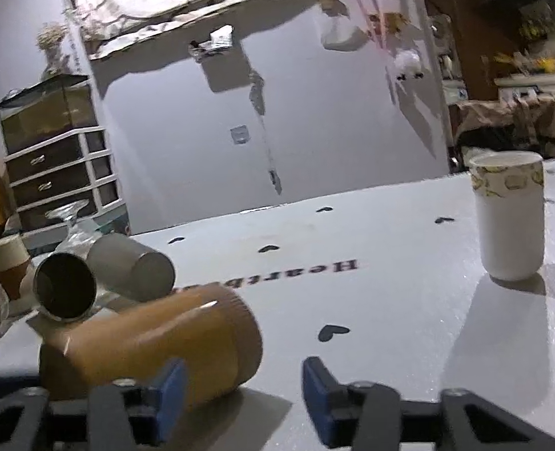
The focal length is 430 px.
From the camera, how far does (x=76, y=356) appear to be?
0.18 m

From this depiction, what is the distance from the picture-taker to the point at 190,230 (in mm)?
740

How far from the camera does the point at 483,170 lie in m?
0.30

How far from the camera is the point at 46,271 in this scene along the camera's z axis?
0.43 metres

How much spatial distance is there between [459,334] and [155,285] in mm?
307

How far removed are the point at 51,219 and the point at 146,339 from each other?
122.7cm

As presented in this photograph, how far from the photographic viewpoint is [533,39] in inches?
107.63

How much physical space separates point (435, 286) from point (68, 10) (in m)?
1.50

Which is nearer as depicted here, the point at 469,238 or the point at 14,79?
the point at 469,238

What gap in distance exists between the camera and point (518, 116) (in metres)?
1.16

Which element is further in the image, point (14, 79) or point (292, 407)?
point (14, 79)

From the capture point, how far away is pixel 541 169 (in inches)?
11.10

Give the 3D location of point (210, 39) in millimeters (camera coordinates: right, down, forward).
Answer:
(-199, -590, 1238)

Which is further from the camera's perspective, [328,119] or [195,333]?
[328,119]

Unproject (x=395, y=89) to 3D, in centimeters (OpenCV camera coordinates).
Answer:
(36.7, -42.2, 123.7)

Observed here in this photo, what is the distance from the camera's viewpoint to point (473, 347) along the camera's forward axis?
9.76 inches

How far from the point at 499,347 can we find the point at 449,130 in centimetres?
115.7

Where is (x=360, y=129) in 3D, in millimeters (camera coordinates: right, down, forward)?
(258, -301, 1290)

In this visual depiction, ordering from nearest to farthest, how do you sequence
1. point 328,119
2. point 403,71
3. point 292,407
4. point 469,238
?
point 292,407 < point 469,238 < point 403,71 < point 328,119

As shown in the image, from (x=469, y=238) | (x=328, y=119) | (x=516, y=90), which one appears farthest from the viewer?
(x=516, y=90)

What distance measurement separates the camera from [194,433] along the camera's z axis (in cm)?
22.7

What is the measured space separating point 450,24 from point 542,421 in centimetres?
351.3

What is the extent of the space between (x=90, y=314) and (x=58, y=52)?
46.49 inches
